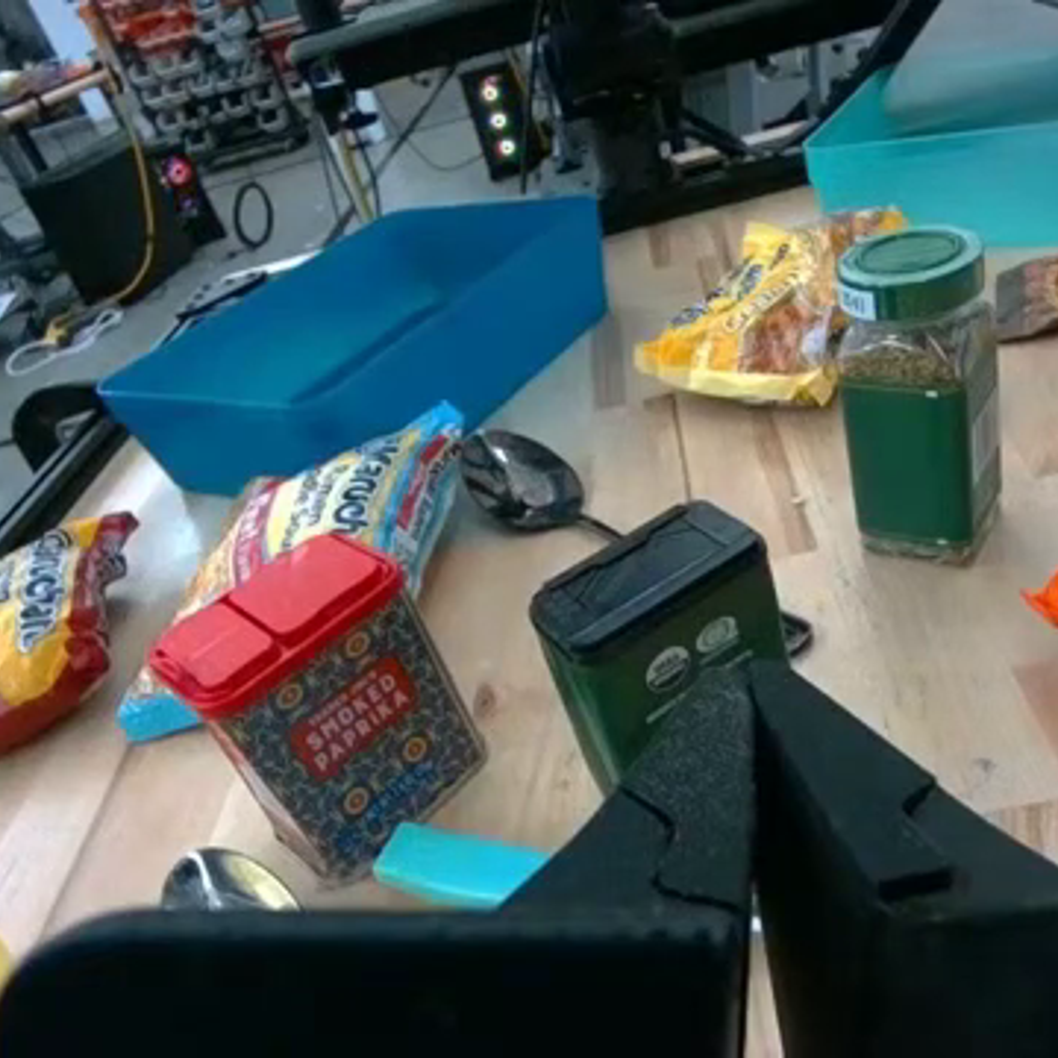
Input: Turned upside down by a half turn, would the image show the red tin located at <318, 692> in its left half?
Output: No.
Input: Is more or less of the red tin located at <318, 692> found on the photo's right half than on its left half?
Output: Less.
